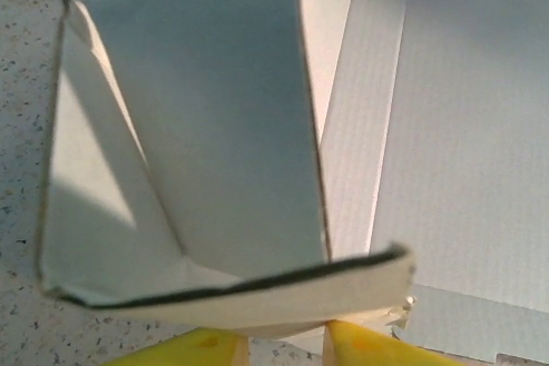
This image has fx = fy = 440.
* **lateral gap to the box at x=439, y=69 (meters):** right 0.07
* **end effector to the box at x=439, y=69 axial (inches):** 6
